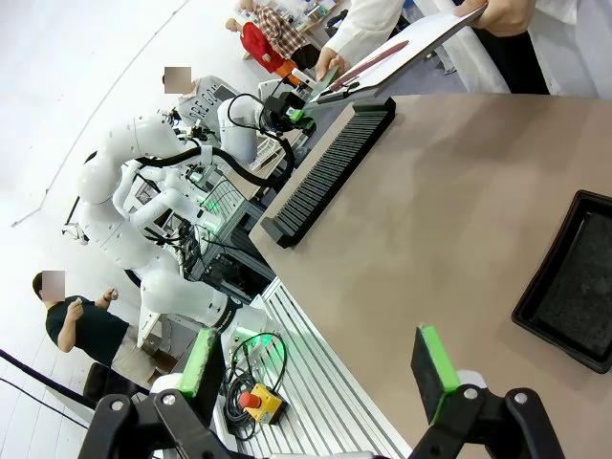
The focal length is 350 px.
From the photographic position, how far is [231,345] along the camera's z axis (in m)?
0.970

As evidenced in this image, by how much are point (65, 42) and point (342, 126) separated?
4.928 m

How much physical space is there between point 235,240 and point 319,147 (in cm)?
131.5

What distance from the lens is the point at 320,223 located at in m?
0.831

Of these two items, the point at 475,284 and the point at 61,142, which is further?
the point at 61,142

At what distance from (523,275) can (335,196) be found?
53.9cm

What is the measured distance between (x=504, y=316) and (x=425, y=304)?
12.8 centimetres

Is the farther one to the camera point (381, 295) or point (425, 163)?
point (425, 163)

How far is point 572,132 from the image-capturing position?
40.1 centimetres

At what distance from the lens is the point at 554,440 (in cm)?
6.3

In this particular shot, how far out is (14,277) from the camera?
108.10 inches

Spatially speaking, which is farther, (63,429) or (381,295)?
(63,429)

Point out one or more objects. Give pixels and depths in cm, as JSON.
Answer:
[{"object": "black tray", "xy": [574, 277], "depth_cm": 30.7}]

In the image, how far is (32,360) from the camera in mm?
2191

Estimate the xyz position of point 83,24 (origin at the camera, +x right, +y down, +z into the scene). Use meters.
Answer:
(-3.200, -3.017, 3.498)

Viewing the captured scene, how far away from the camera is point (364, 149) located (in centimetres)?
84.9

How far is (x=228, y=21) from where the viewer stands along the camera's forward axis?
12.756ft

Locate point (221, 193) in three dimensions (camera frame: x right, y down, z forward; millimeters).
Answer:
(-640, -310, 2496)
